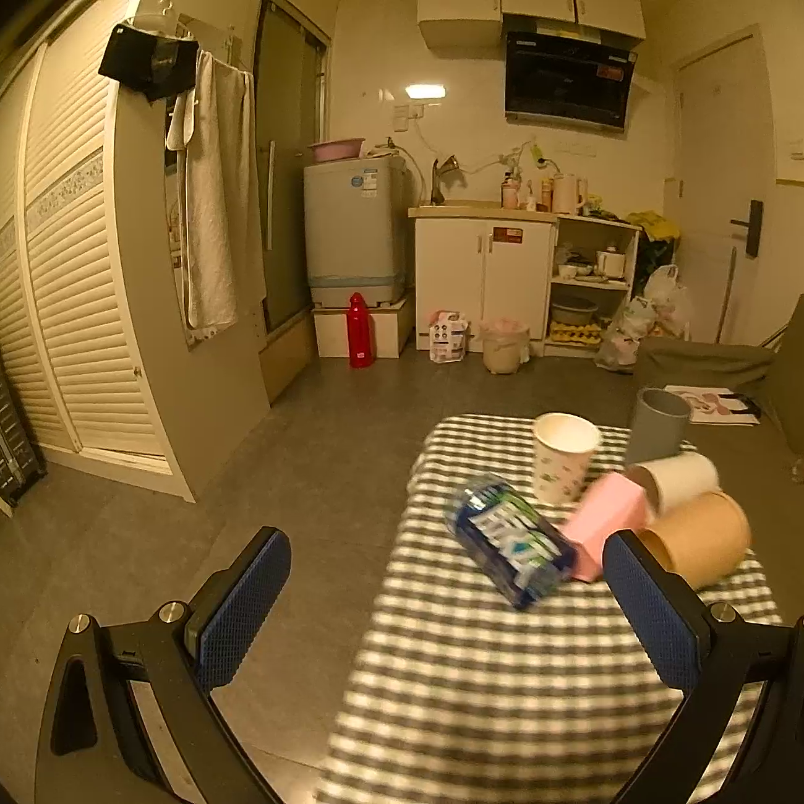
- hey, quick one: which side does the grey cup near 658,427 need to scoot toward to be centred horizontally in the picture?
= left
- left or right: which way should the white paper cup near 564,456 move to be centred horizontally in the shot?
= left
